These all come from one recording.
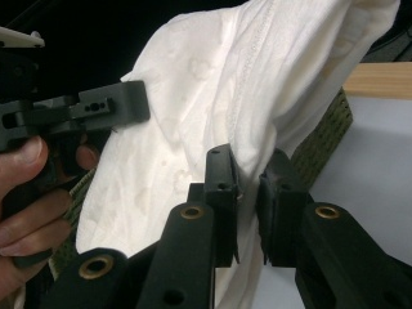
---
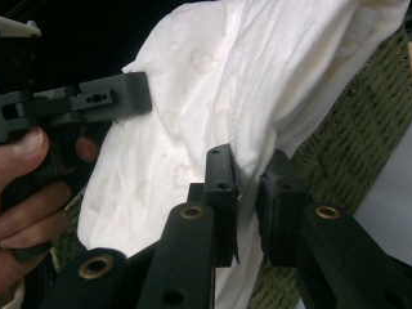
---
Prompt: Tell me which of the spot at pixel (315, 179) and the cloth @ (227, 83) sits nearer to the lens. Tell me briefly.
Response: The cloth @ (227, 83) is in front.

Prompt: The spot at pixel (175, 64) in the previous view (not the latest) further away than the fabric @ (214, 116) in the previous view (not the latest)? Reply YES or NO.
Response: YES

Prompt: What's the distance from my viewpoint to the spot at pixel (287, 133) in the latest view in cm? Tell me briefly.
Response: I'd say 10 cm.

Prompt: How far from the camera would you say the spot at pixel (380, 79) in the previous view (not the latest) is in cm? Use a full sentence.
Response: The camera is 41 cm from the spot at pixel (380, 79) in the previous view (not the latest).

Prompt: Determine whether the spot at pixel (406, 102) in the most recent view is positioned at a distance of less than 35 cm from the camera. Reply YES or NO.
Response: YES

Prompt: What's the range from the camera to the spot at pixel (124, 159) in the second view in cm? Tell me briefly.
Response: It's about 16 cm away.

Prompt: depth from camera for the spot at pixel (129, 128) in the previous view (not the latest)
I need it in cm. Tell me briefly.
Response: Estimated at 17 cm.

